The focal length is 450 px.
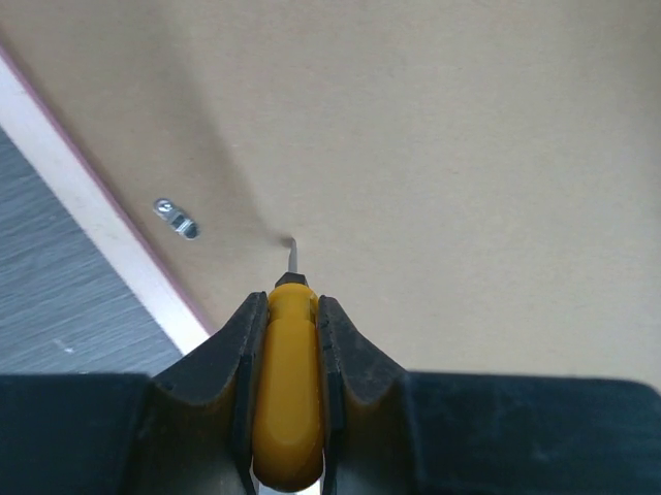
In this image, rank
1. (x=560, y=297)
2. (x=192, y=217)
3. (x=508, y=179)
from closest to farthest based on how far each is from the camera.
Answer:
(x=192, y=217), (x=508, y=179), (x=560, y=297)

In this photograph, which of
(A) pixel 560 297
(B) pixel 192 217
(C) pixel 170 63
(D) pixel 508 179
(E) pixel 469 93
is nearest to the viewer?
(C) pixel 170 63

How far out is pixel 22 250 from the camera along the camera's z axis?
0.608ft

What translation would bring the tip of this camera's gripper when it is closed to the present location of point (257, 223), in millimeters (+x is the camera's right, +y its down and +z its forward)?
(-20, -30, 58)

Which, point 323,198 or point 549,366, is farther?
point 549,366

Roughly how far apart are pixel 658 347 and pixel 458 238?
0.625ft

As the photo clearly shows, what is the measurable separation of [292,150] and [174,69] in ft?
0.195

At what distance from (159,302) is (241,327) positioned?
114 mm

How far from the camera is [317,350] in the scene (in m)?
0.103

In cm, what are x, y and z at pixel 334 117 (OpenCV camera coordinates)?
(0.1, -5.9, 20.2)

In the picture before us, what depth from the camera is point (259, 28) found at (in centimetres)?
18.1

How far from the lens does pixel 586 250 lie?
0.883 ft

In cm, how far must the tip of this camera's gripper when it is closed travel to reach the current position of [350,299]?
8.9

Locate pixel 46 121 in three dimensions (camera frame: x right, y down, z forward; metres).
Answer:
(-0.106, -0.048, 0.159)

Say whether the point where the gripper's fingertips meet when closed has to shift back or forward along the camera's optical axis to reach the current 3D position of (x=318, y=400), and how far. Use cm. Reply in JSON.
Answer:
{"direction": "back", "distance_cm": 5.7}

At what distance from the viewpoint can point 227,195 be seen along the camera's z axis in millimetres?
199

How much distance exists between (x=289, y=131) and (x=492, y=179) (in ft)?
0.359

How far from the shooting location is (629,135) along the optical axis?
0.830ft

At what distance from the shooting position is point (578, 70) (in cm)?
23.1

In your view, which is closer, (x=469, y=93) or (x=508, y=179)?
(x=469, y=93)

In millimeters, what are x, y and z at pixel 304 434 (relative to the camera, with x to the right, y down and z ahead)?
(-5, 35, 82)

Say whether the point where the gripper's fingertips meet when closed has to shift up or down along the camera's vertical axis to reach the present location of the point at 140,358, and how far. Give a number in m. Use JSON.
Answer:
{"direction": "down", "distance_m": 0.037}

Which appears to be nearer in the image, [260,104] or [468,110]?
[260,104]

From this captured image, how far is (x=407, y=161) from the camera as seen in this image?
0.219m

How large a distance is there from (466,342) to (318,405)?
195 millimetres

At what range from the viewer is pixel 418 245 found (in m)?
0.236

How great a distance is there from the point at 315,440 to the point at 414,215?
16.2 centimetres
